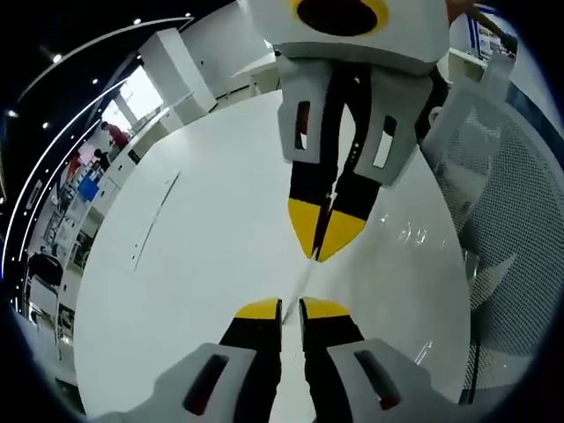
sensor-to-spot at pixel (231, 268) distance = 23.7cm
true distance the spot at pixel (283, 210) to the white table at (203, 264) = 14.8cm
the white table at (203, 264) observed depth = 25.4cm
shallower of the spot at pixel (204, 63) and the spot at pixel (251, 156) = the spot at pixel (251, 156)
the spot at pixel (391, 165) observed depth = 8.5cm
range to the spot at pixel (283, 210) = 26.8cm
